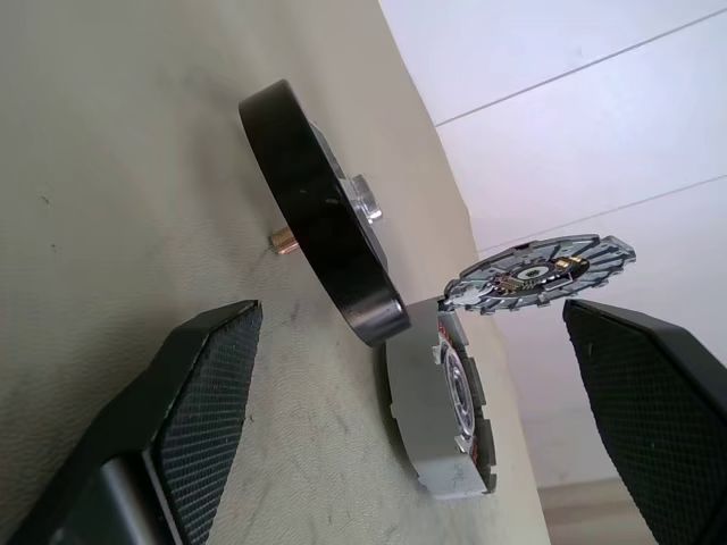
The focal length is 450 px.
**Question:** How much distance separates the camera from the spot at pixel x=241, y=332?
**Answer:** 3.6 inches.

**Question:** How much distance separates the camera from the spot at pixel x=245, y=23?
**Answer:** 6.6 inches.

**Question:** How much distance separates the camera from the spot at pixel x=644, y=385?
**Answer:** 2.8 inches.

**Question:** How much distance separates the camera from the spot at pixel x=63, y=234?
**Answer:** 2.9 inches.

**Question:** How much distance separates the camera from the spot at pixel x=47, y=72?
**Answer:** 3.1 inches.

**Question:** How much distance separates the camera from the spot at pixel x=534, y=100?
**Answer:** 31.0 inches.

